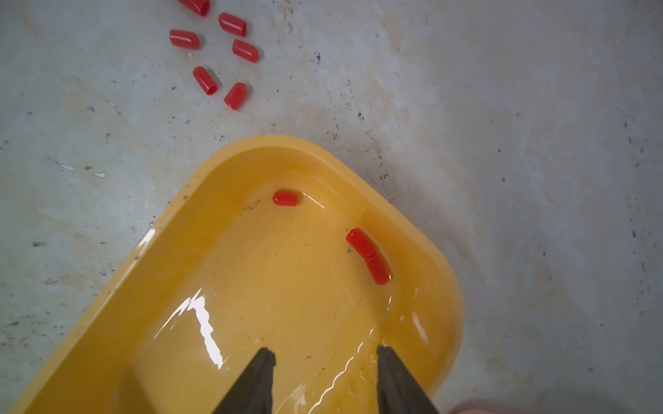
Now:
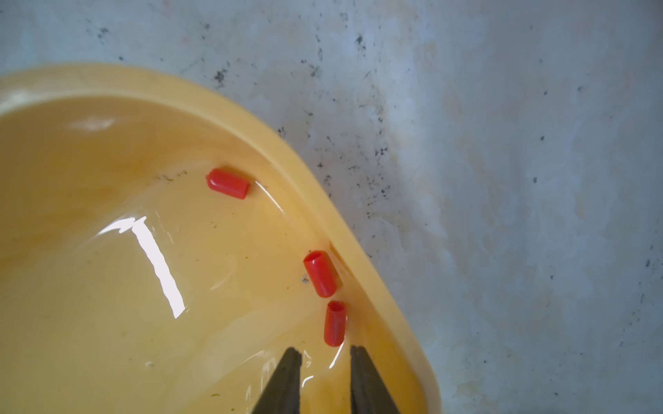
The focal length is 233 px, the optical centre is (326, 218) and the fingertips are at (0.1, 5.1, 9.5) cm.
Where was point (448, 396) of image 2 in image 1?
[480, 372]
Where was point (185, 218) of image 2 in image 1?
[264, 230]
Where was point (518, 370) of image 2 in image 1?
[541, 343]
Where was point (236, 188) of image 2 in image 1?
[291, 200]
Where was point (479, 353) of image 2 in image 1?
[498, 327]
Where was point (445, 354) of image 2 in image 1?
[467, 330]
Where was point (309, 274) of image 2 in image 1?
[352, 244]
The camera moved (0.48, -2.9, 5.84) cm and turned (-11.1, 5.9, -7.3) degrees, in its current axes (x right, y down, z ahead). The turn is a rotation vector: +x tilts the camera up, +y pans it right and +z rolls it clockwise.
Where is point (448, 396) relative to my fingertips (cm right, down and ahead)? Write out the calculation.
In image 1: (480, 372)
Lens distortion: small
Without the rotation = (480, 372) rotated by (11.1, -5.9, 7.3) degrees = (420, 322)
Shift in y = 322 − 396 = -74 px
Pixels from centre = 322 − 218 = 104 px
Depth = (focal length × move down − pixels from centre × move ahead) / shift = (233 × (-2.9) − 104 × 5.84) / (-74) = (-675.7 − 607.36) / (-74) = -1283.06 / (-74) = 17.3 cm
Right of the camera ≈ 9.1 cm
Down from the camera ≈ 12.3 cm
Offset = (right, down, depth) − fingertips = (9.1, 12.3, 17.3) − (0.1, 5.1, 9.5) = (9.0, 7.2, 7.8) cm
Between the fingers? no
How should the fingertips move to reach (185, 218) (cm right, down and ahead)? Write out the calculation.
In image 1: (264, 230)
Lens distortion: small
Without the rotation = (264, 230) rotated by (11.1, -5.9, 7.3) degrees = (238, 174)
Shift in x = 238 − 185 = 53 px
Pixels from centre = 238 − 326 = -88 px
Depth = (focal length × move right − pixels from centre × move ahead) / shift = (233 × 0.48 − (-88) × 5.84) / 53 = (111.84 − (-513.92)) / 53 = 625.76 / 53 = 11.8 cm
Right of the camera = (x − centre x) × depth / focal length = (185 − 326) × 11.8 / 233 = -7.1 cm
Down from the camera = (y − centre y) × depth / focal length = (218 − 218) × 11.8 / 233 = 0.0 cm
Offset = (right, down, depth) − fingertips = (-7.1, 0.0, 11.8) − (0.1, 5.1, 9.5) = (-7.2, -5.1, 2.3) cm
Between the fingers? no
